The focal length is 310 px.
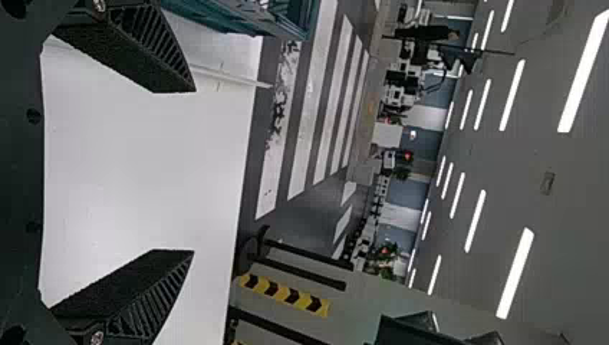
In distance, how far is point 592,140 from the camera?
2.853m

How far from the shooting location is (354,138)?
6586 millimetres

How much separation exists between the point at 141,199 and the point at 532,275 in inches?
161.28

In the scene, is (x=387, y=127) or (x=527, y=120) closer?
(x=527, y=120)

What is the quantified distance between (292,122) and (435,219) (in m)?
8.869

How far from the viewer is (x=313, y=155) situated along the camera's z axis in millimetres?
4017

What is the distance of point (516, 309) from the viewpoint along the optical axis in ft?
11.507

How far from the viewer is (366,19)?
5.164m

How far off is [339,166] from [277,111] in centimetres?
324.8

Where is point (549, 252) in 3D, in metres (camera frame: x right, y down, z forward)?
(2.481, 0.825, 3.127)

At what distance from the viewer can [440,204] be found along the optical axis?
10257 millimetres

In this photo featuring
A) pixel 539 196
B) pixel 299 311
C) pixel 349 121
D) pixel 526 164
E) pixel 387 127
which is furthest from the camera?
pixel 387 127

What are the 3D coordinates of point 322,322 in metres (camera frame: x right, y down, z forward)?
(0.141, 1.210, 2.472)

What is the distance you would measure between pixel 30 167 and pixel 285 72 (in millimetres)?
2619

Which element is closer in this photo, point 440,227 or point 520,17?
point 520,17

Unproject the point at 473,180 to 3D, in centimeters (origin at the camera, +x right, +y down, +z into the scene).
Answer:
(379.0, 21.1, 697.2)

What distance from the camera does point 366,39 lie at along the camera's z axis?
5.552m

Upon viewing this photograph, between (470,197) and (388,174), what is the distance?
7.096 m

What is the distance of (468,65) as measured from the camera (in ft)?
18.670

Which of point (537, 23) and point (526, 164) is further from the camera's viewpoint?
point (537, 23)

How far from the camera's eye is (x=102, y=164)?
1.249 ft

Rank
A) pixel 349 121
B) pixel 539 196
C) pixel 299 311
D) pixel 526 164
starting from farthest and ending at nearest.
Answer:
pixel 349 121, pixel 526 164, pixel 539 196, pixel 299 311

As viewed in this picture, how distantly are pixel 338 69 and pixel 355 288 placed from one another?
276.3cm
